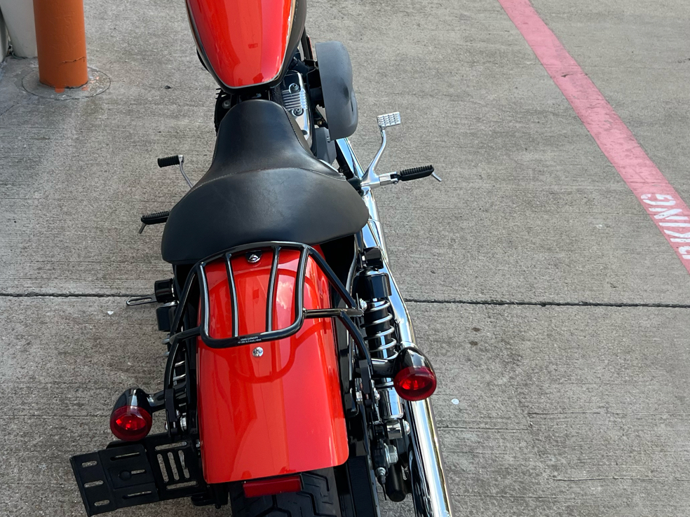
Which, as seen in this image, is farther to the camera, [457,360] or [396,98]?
[396,98]

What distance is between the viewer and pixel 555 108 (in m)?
4.58

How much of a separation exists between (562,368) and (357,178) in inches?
34.9

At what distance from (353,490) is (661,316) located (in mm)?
1705

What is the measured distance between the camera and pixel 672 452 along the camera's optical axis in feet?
9.46

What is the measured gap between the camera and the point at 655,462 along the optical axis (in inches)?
112

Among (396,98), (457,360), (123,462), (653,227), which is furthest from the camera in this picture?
(396,98)

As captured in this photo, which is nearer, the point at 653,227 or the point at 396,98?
the point at 653,227

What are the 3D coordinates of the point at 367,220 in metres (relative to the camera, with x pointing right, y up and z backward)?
(0.05, 0.08, -2.04)

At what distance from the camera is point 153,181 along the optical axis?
3.76 meters

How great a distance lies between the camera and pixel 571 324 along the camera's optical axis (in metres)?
3.29

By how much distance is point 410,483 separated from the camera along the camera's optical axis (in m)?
2.22

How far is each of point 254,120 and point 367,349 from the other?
1.98 feet

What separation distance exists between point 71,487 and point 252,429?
100cm

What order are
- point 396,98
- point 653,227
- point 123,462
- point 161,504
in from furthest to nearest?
point 396,98 > point 653,227 > point 161,504 > point 123,462

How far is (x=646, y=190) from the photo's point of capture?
13.3 feet

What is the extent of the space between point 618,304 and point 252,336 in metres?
1.99

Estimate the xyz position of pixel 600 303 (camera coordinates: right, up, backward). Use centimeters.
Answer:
(89, -15, -340)

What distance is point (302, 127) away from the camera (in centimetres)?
292

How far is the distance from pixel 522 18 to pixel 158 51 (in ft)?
7.00

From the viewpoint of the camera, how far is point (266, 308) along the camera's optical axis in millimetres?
1796

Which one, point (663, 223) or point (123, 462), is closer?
point (123, 462)

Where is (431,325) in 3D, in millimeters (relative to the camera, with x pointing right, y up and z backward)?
(285, -219, -3219)
